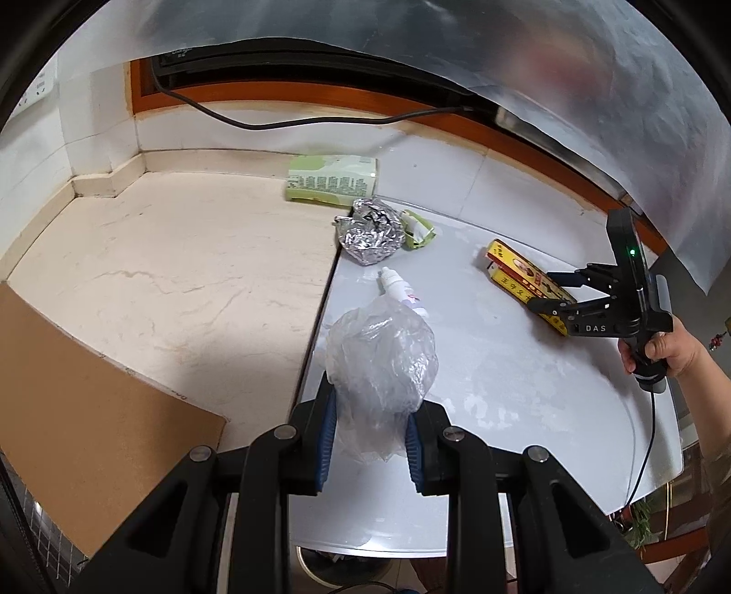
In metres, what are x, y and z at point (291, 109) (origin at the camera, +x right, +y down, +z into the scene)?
(-0.091, -0.246, 0.277)

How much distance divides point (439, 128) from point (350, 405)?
324 mm

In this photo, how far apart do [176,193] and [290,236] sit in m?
0.21

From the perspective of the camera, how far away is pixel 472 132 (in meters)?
0.28

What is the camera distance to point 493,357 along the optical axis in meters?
0.24

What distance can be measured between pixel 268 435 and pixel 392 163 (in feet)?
1.13

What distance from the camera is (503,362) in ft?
0.79

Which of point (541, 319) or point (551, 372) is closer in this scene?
point (551, 372)

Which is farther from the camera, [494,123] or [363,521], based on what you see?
[494,123]

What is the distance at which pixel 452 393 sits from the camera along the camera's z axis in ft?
0.69

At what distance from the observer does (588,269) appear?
0.877ft

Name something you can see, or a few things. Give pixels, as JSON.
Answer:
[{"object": "crumpled clear plastic bag", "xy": [382, 357]}]

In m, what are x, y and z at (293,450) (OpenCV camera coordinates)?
(-0.021, 0.041, 0.073)

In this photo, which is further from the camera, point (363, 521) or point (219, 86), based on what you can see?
point (219, 86)

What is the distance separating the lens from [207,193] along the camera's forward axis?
0.32 metres

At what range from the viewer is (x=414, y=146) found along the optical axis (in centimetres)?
30.6

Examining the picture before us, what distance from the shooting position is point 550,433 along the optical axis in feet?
0.65

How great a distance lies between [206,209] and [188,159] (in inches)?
5.53
